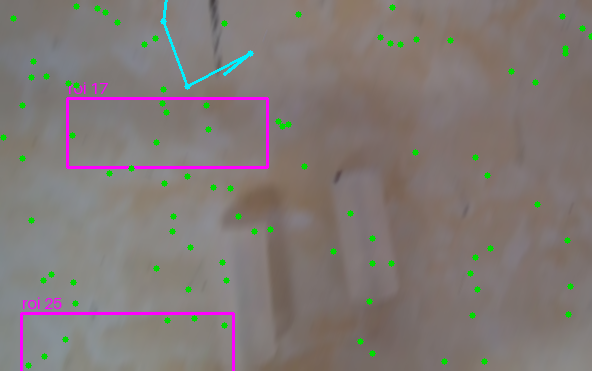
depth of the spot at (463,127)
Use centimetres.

12.5 cm

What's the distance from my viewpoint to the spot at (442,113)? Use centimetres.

12.5 cm

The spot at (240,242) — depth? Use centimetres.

12.0 cm

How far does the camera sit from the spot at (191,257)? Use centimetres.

12.1 cm

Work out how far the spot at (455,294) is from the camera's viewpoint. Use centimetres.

12.1 cm

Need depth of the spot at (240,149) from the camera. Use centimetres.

12.4 cm

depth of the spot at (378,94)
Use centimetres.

12.5 cm

